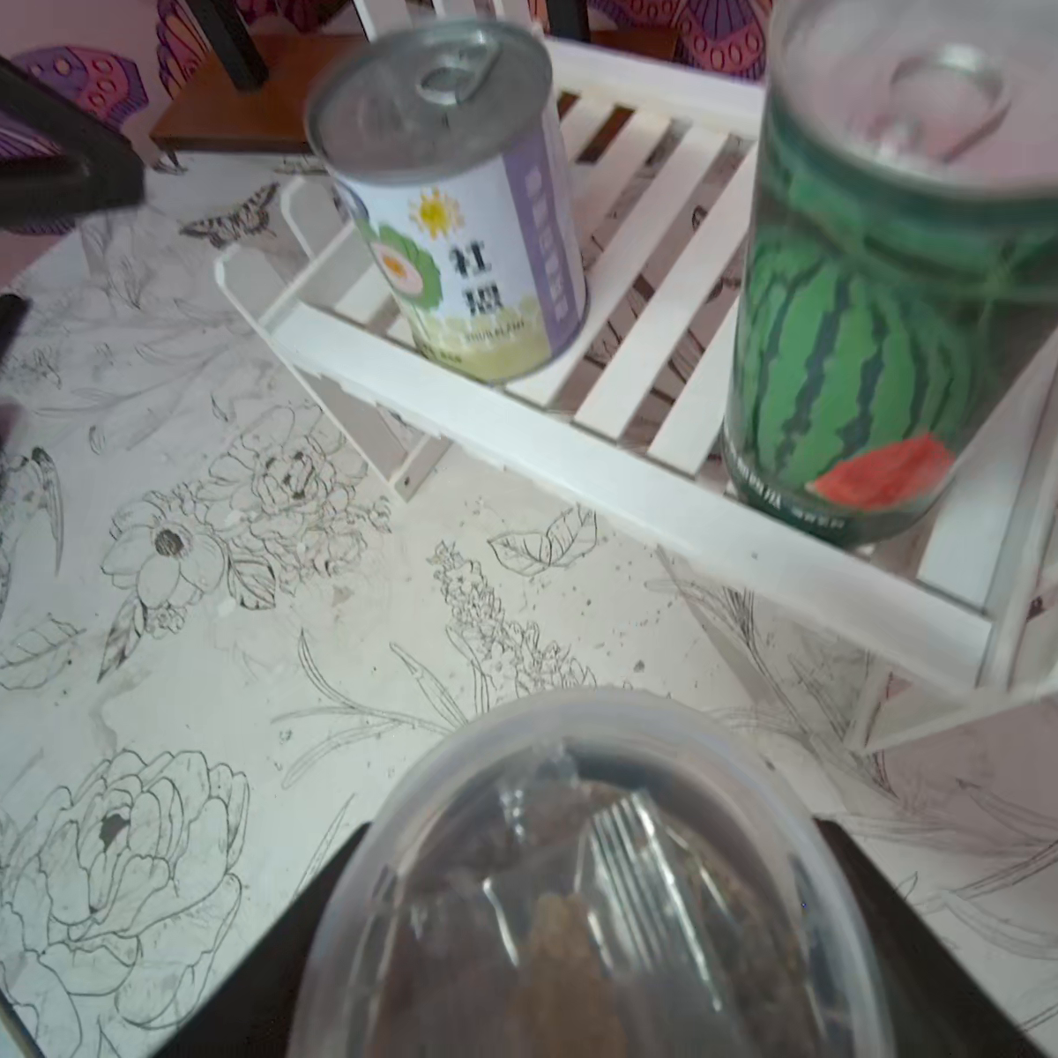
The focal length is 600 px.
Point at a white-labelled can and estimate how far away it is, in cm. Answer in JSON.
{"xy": [467, 265], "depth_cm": 18.7}
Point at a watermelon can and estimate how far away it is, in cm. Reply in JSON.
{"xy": [844, 386], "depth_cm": 12.9}
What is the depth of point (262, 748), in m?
0.319
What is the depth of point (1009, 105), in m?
0.096
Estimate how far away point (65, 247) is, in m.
0.522
